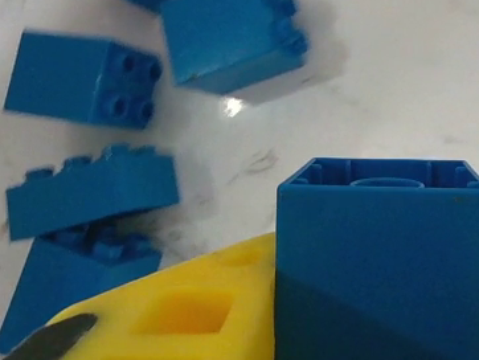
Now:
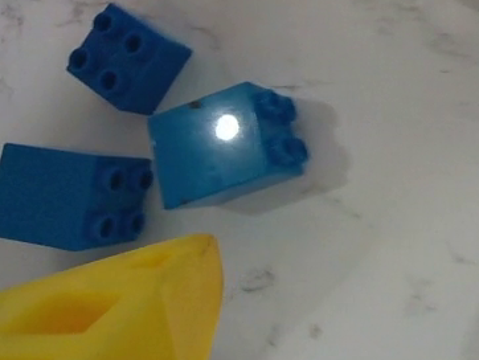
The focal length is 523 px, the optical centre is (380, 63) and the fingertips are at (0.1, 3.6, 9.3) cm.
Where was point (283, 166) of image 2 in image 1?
[285, 47]
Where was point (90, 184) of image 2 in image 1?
[104, 66]
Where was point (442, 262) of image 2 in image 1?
[433, 143]
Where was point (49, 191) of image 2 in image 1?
[66, 71]
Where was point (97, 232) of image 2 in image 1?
[110, 108]
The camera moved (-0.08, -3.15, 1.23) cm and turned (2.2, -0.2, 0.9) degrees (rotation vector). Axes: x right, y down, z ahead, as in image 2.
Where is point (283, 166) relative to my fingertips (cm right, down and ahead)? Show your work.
Match in image 1: (285, 47)
Lens distortion: small
Without the rotation = (285, 47) rotated by (-2.2, 0.2, -0.9) degrees = (287, 69)
Disparity in y = 69 - 166 = -97 px
Pixels from centre = 69 - 63 = 6 px
Depth = (focal length * move down - pixels from centre * move ahead) / disparity = (523 * (-3.15) - 6 * 1.23) / (-97) = (-1647.45 - 7.38) / (-97) = -1654.83 / (-97) = 17.1 cm
Right of the camera = (x - centre x) * depth / focal length = (283 - 380) * 17.1 / 523 = -3.2 cm
Down from the camera = (y - centre y) * depth / focal length = (166 - 63) * 17.1 / 523 = 3.4 cm
Offset = (right, down, depth) - fingertips = (-3.2, 3.4, 17.1) - (0.1, 3.6, 9.3) = (-3.3, -0.2, 7.8) cm
Would the fingertips close on that exact spot? no
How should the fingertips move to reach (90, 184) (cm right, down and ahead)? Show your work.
Match in image 1: (104, 66)
Lens distortion: small
Without the rotation = (104, 66) rotated by (-2.2, 0.2, -0.9) degrees = (106, 90)
Disparity in y = 90 - 184 = -94 px
Pixels from centre = 90 - 63 = 27 px
Depth = (focal length * move down - pixels from centre * move ahead) / disparity = (523 * (-3.15) - 27 * 1.23) / (-94) = (-1647.45 - 33.21) / (-94) = -1680.66 / (-94) = 17.9 cm
Right of the camera: about -10.1 cm
Down from the camera: about 4.2 cm
Offset = (right, down, depth) - fingertips = (-10.1, 4.2, 17.9) - (0.1, 3.6, 9.3) = (-10.2, 0.6, 8.6) cm
Would the fingertips close on that exact spot? no
